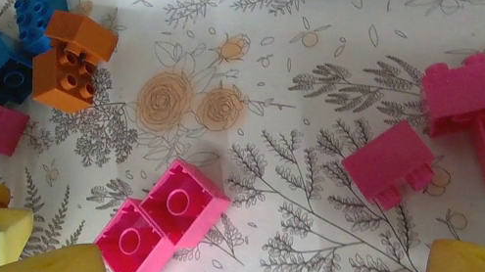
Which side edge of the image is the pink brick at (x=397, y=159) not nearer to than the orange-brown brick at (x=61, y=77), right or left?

Left

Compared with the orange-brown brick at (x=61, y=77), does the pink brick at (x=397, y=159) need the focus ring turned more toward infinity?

No

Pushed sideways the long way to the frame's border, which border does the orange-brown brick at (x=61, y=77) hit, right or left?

Right

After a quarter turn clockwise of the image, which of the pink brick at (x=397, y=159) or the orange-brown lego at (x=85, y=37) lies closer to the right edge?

The orange-brown lego

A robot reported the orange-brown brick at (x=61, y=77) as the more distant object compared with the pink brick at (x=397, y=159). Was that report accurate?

Yes

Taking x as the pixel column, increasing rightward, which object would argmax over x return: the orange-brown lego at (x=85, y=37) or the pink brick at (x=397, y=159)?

The pink brick

